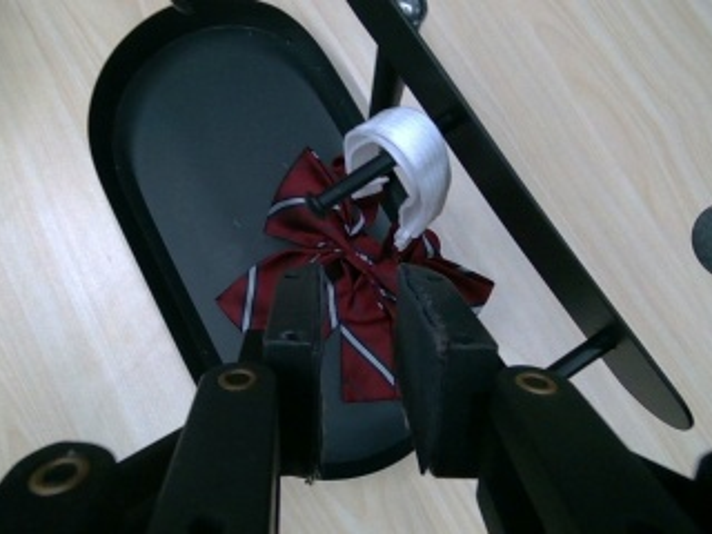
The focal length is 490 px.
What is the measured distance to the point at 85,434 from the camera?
0.28 meters

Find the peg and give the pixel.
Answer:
(345, 185)

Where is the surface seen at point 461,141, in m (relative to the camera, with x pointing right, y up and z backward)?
(0.026, 0.032, -0.124)

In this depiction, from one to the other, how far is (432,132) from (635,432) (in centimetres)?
26.1

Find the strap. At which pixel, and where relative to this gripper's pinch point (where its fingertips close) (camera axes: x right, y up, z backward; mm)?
(403,167), offset (14, 31, -11)

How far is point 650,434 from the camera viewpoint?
0.30 metres

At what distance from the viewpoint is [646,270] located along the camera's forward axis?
309 mm

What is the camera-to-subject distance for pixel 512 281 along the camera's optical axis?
1.001ft

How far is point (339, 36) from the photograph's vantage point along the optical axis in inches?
12.53

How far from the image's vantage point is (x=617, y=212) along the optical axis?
1.027 ft

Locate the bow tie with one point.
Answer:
(285,210)

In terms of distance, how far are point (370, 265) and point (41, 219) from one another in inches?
8.57

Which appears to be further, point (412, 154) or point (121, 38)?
point (121, 38)

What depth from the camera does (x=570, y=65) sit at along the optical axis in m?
0.32

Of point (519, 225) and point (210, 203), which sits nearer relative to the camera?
point (519, 225)

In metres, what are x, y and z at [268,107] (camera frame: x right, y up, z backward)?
(-0.057, 0.102, -0.307)

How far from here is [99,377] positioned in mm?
286

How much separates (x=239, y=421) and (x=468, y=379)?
0.111ft

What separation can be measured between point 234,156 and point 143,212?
6.8 cm

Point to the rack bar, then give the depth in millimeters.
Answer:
(495,167), 116 millimeters

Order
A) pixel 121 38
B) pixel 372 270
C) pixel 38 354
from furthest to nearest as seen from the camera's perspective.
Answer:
pixel 121 38
pixel 38 354
pixel 372 270
